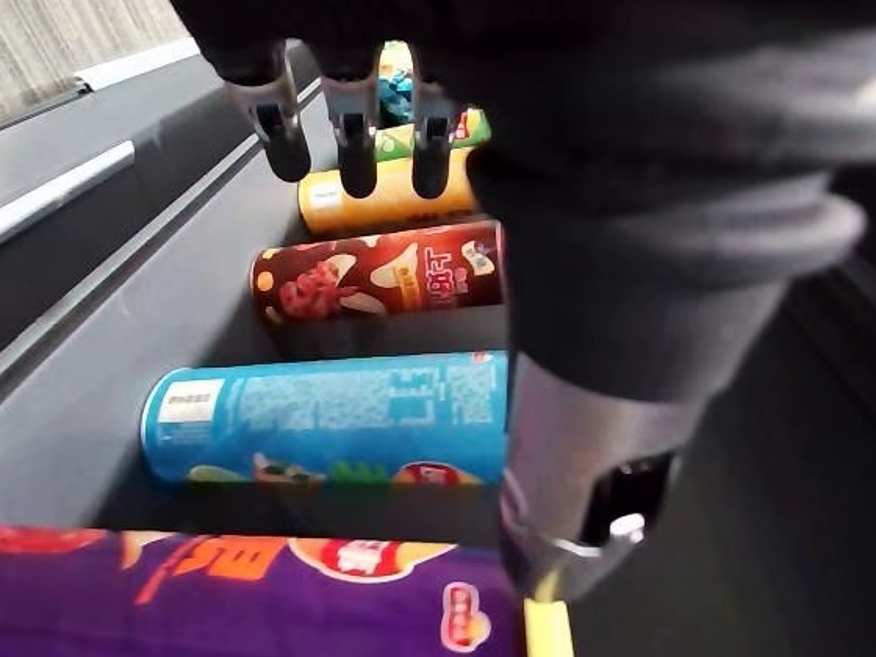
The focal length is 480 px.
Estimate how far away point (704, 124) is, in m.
0.05
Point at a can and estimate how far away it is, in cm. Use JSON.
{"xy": [399, 420], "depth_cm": 20.5}
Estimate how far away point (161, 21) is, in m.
0.78
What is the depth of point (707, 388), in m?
0.06
